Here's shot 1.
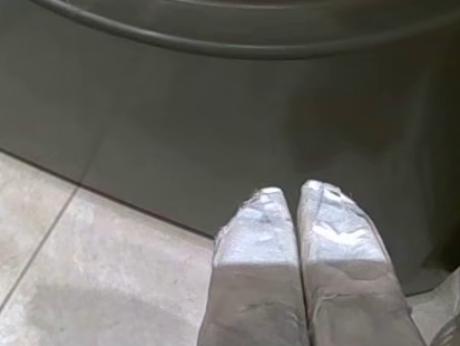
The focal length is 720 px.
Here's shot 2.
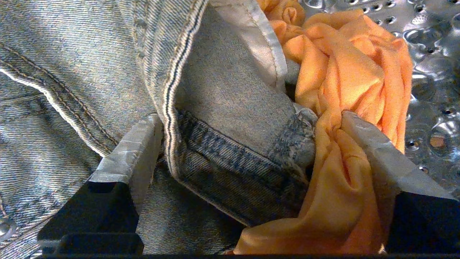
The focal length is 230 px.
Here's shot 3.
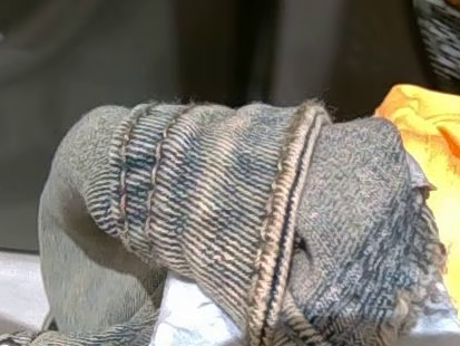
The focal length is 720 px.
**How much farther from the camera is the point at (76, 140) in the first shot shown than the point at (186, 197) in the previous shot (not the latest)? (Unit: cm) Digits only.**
55.2

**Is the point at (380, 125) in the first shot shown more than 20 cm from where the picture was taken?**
yes

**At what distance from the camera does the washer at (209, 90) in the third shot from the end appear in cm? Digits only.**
52.1

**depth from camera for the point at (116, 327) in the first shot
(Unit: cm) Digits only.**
70.3

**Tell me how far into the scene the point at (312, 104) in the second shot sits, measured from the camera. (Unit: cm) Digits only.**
12.1

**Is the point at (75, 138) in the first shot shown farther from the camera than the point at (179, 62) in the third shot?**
yes

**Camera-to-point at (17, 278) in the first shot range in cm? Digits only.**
71.5

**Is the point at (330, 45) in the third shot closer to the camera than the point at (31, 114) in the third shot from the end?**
yes

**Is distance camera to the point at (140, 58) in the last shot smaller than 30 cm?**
no

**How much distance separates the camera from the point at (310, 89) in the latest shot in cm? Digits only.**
55.0

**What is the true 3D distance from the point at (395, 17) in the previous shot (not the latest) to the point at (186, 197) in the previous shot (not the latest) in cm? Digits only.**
23.5

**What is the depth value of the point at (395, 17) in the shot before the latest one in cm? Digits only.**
20.6

